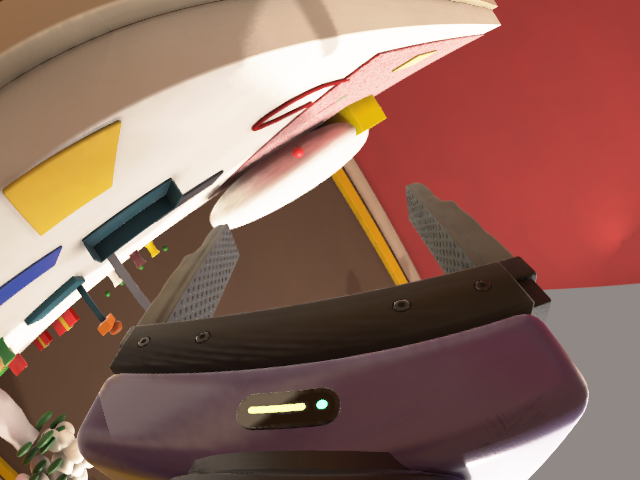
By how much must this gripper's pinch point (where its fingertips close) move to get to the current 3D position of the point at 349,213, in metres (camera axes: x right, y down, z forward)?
(0.210, -0.176, 1.961)

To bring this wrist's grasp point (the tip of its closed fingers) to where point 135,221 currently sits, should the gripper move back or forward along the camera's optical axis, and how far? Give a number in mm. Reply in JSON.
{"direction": "forward", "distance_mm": 140}

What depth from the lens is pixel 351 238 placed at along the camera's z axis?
6.989 feet

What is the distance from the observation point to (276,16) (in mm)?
160

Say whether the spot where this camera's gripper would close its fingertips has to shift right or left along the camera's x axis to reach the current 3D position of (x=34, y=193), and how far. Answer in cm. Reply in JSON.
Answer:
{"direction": "left", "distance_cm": 13.1}

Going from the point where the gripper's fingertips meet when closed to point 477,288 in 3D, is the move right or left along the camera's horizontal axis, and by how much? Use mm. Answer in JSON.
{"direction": "right", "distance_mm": 38}

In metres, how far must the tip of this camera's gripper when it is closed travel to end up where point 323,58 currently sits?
0.15

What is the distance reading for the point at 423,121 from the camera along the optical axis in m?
1.71

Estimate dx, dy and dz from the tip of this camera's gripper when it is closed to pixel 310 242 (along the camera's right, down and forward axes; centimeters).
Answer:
(-5.9, 2.7, 174.9)

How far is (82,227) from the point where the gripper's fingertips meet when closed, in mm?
209

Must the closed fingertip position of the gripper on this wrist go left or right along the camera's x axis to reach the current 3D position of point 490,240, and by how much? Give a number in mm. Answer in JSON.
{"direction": "right", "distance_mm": 63}

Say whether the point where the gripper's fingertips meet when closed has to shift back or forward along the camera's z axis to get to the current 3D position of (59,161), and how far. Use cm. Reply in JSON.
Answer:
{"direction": "back", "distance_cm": 9.1}

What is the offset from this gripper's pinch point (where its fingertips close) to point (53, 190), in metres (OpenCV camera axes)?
(-0.133, -0.013, -0.075)

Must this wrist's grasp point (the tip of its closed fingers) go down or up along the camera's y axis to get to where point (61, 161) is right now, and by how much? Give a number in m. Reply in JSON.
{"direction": "up", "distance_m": 0.023}

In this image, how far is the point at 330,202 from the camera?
2061 mm

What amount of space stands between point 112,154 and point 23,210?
5.8cm

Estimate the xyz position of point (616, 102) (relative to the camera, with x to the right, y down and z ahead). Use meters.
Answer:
(1.403, -0.651, 0.844)

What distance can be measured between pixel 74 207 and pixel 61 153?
0.08 m

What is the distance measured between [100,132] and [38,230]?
8.9 cm

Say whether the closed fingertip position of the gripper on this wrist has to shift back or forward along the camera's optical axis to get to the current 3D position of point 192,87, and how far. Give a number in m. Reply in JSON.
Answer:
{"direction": "back", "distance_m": 0.048}
